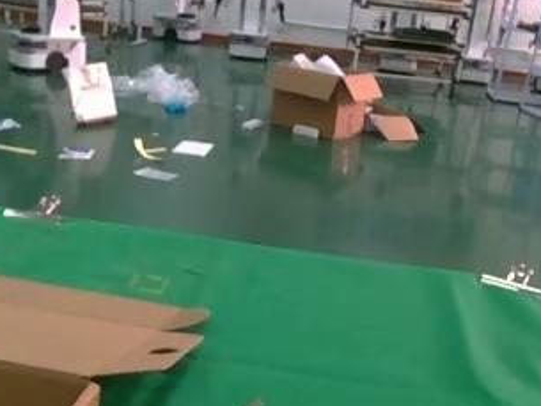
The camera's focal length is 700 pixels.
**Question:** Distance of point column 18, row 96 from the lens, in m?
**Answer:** 4.771 m or so.

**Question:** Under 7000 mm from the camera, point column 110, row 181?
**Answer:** yes

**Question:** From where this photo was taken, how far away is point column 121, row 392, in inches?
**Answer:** Roughly 21.9 in from the viewpoint.

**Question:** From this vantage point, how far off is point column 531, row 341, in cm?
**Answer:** The depth is 69.0 cm.

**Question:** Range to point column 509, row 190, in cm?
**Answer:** Maybe 388.2 cm.

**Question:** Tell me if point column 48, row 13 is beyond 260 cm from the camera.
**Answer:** yes

